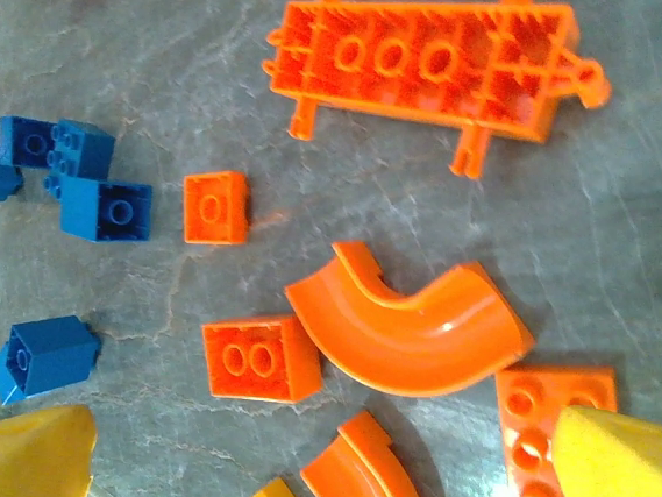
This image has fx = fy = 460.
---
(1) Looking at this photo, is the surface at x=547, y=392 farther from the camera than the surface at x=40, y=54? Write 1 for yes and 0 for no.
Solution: 0
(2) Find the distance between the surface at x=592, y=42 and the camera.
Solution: approx. 13.1 cm
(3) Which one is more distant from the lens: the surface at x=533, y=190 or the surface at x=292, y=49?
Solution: the surface at x=292, y=49
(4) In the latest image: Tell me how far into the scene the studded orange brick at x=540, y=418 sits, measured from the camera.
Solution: approx. 13.2 cm
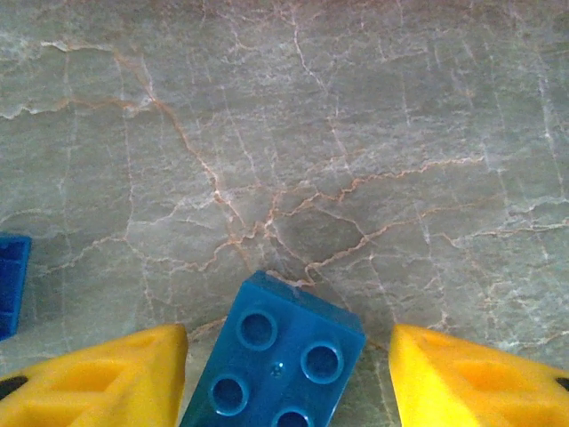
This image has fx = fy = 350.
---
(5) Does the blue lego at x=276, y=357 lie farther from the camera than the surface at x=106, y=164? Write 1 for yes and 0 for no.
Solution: 0
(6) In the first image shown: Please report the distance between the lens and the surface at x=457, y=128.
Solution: approx. 15.4 cm
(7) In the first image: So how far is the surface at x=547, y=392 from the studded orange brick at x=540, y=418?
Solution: approx. 0.8 cm
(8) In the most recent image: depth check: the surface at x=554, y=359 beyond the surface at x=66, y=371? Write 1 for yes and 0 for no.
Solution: 1
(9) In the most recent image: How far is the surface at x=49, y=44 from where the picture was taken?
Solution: approx. 11.0 cm
